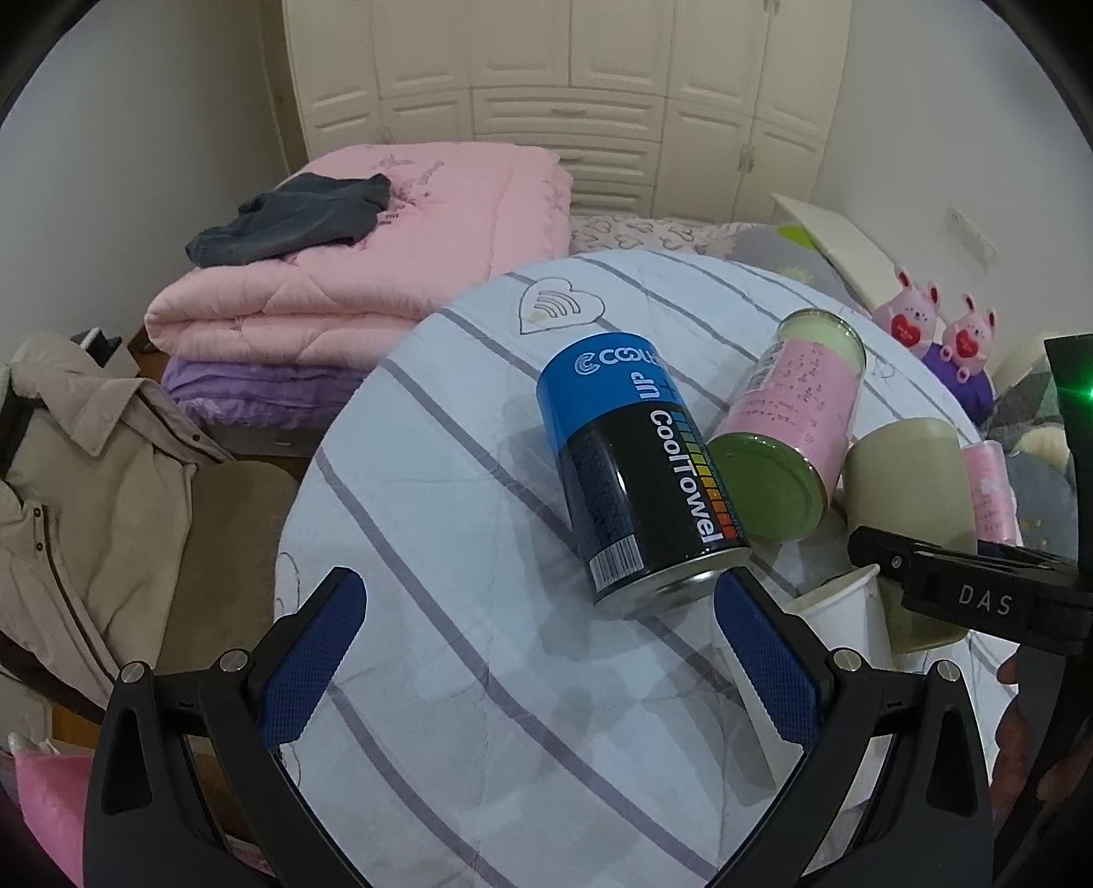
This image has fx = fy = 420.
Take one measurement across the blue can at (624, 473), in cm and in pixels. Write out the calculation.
Actual size ≈ 5.7 cm
Opposite edges: (565, 493), (705, 448)
Size in pixels = √((705 − 565)² + (493 − 448)²) = 147 px
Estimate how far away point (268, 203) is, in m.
0.686
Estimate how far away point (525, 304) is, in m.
0.287
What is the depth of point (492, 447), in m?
0.217
